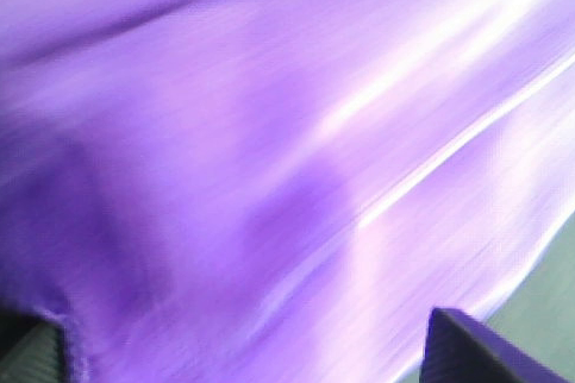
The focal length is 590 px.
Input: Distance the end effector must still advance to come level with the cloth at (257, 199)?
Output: 0.8 inches
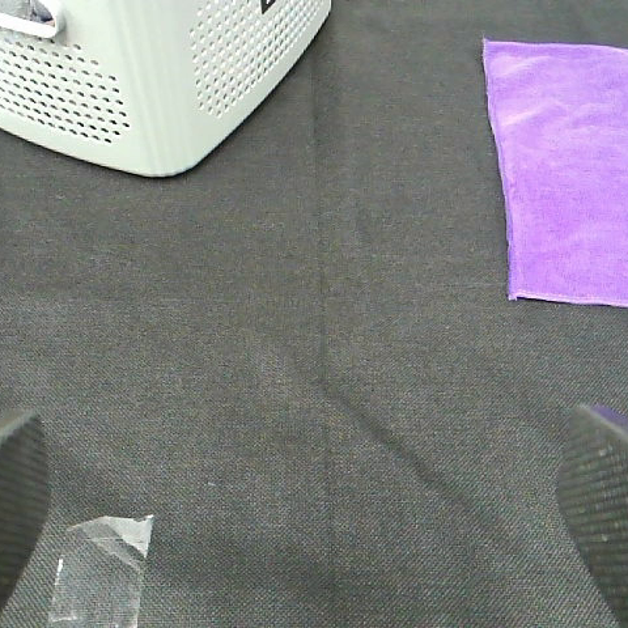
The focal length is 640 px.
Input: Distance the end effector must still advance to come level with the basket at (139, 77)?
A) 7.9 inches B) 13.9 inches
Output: B
